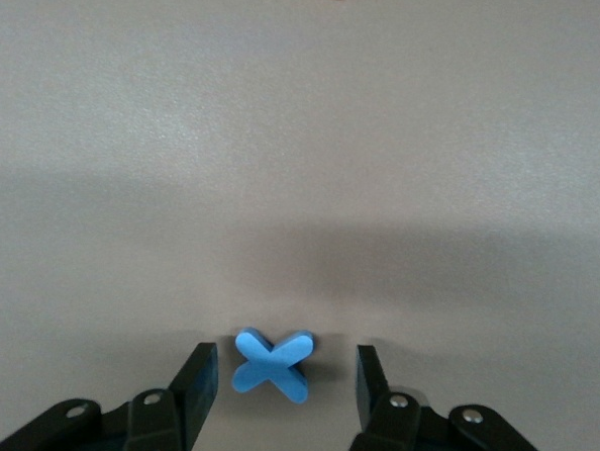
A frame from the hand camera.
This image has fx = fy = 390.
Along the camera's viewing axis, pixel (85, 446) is 10.2 centimetres out.
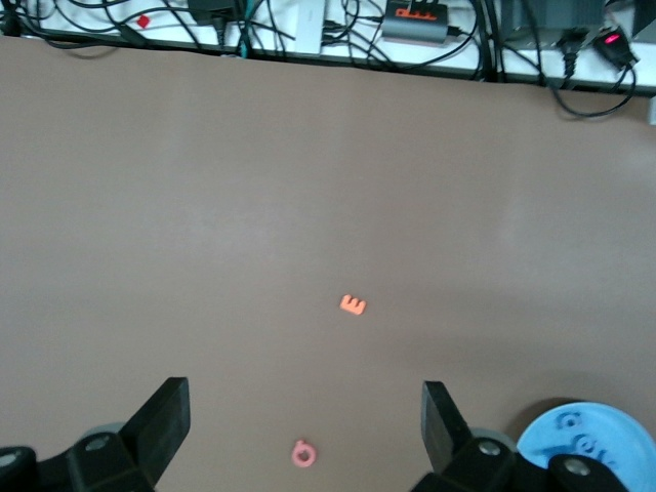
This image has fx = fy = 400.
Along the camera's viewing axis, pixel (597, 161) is 56.8 centimetres out.
